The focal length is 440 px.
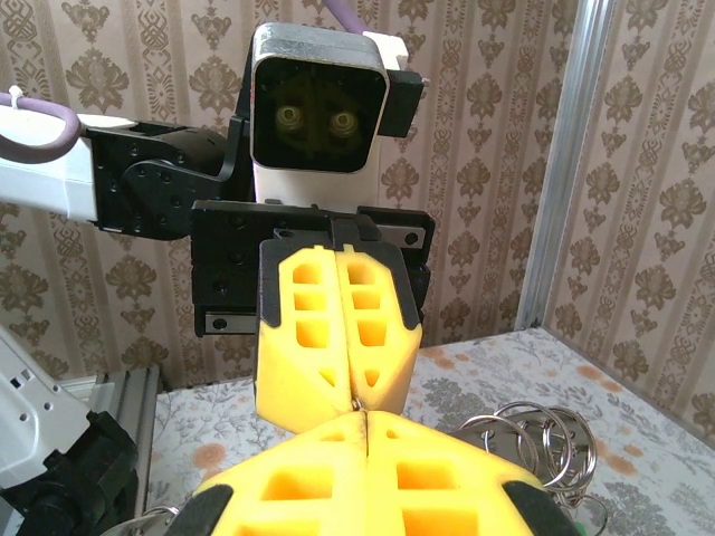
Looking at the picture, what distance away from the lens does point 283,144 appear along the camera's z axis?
155 millimetres

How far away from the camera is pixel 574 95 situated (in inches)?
29.69

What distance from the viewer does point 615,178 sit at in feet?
2.399

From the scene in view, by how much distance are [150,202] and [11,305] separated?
526 mm

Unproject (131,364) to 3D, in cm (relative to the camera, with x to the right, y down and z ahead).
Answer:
(-36.4, 15.4, 68.7)

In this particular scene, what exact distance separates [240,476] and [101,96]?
62.2cm

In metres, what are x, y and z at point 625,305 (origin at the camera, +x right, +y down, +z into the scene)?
(0.451, 0.064, 0.738)

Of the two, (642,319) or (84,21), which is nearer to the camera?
(84,21)

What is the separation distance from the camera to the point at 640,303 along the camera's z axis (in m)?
0.711

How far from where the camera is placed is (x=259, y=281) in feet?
0.461

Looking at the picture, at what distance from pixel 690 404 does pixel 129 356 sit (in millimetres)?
863

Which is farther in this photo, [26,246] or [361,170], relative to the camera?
[26,246]

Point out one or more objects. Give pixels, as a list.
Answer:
- rings (537, 436)

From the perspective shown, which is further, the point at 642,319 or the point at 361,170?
the point at 642,319

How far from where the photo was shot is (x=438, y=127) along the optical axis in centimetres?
71.5

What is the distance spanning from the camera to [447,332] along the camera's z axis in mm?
890

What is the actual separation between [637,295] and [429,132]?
43.6cm

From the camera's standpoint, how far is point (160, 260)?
64.3 centimetres
